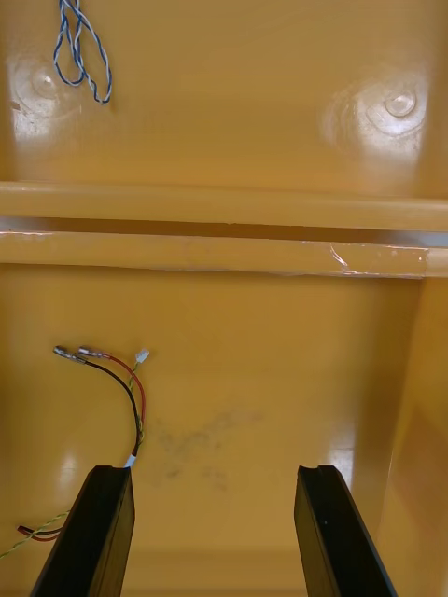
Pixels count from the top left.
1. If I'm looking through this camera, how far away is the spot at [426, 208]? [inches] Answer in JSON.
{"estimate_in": 7}
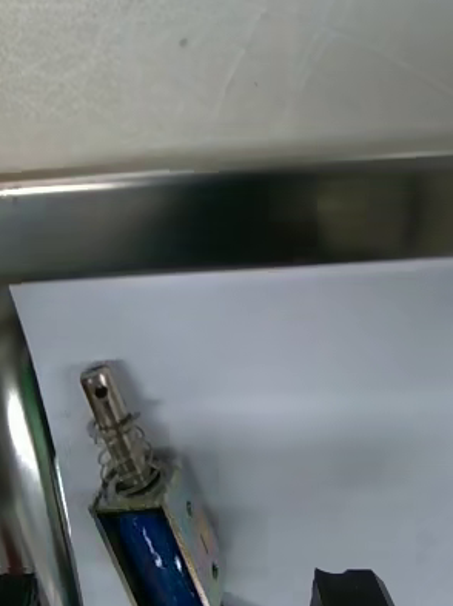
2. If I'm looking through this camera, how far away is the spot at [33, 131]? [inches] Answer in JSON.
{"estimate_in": 4}
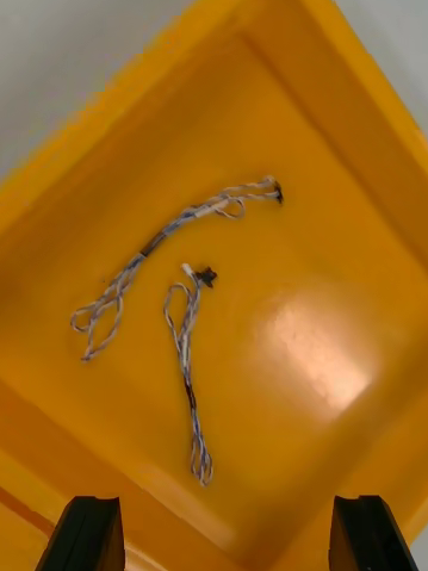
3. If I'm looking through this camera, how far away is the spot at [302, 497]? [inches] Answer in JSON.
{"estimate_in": 14}
